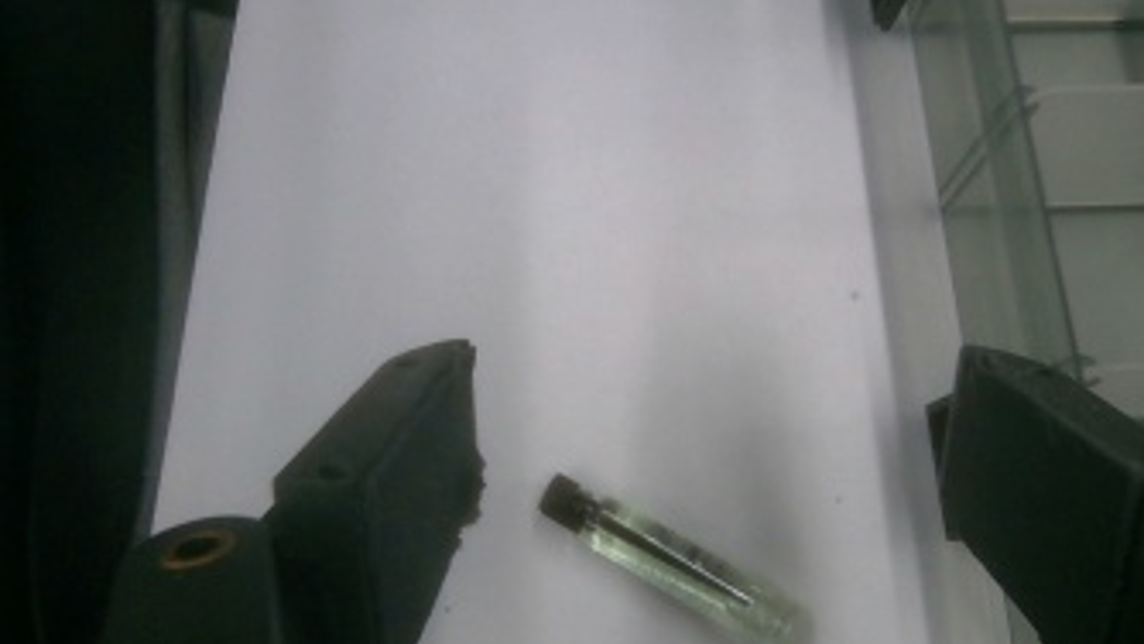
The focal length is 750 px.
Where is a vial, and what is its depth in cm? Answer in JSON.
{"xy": [731, 597], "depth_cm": 14.2}
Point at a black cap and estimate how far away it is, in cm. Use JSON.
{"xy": [566, 501], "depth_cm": 14.5}
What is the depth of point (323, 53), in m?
0.178
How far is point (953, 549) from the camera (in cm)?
14.6
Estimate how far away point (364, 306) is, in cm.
16.0
